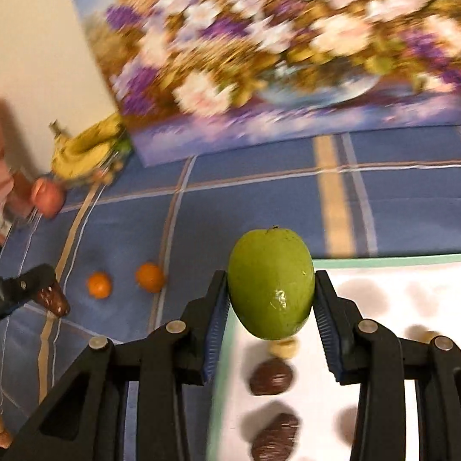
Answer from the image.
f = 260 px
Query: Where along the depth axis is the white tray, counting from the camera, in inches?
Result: 8.2 inches
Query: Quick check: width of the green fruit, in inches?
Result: 1.4 inches
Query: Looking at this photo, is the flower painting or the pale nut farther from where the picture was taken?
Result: the flower painting
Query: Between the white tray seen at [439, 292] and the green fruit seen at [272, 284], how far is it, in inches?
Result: 8.2 inches
